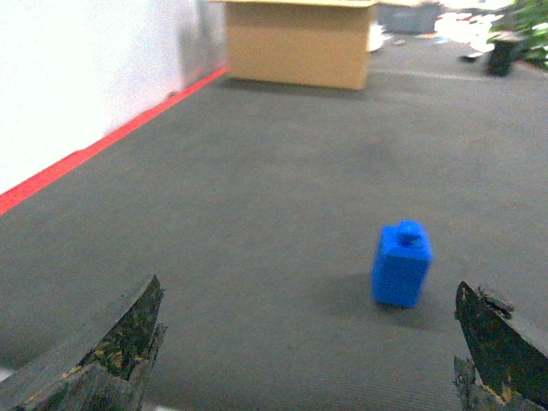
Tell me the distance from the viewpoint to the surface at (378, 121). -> 0.872 meters
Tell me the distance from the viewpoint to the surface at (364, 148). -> 0.723 meters
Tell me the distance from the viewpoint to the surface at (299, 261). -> 0.424 meters
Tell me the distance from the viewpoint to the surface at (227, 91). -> 1.073 meters
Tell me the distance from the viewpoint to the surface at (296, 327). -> 0.345 meters
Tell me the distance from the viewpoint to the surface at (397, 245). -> 0.337 meters
